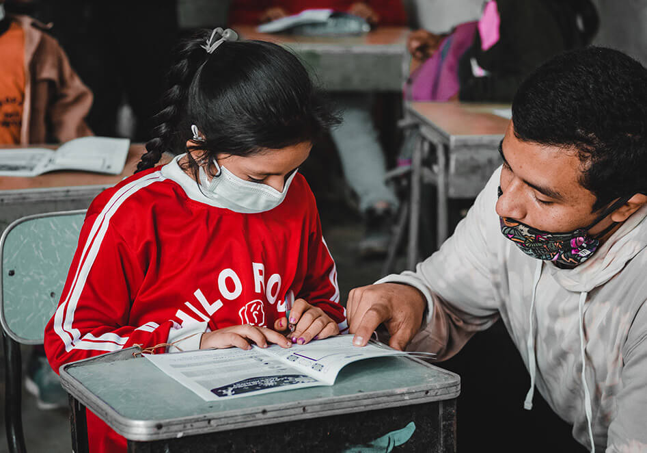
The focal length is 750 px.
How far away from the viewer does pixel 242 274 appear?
143 cm

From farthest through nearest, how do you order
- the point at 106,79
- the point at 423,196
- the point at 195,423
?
1. the point at 106,79
2. the point at 423,196
3. the point at 195,423

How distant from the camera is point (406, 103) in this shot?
3.19m

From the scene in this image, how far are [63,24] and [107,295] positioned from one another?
2.74 metres

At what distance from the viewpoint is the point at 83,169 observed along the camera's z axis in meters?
2.13

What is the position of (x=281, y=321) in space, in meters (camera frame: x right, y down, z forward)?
(-0.07, 0.16, 1.31)

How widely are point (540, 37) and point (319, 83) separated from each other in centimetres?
160

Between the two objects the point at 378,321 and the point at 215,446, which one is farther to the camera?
the point at 378,321

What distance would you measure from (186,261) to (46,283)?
0.39 metres

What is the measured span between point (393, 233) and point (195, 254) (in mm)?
2531

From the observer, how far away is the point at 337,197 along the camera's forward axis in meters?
5.26

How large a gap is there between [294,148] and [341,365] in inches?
18.2

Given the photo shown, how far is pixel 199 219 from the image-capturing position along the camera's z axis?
4.64 feet

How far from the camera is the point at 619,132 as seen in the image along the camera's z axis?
1.12 metres

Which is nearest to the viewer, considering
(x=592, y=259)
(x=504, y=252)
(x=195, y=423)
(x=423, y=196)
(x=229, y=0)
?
(x=195, y=423)

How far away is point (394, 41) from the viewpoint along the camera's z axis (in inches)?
159

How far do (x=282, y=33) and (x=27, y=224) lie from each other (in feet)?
9.23

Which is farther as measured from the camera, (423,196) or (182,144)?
(423,196)

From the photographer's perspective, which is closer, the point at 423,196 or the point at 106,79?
the point at 423,196

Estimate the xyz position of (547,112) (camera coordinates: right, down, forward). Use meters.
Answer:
(0.34, -0.17, 1.14)

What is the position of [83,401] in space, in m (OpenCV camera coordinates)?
(-0.31, 0.23, 0.97)

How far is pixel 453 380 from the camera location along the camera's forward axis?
103 cm

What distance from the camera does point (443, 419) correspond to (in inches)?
40.4
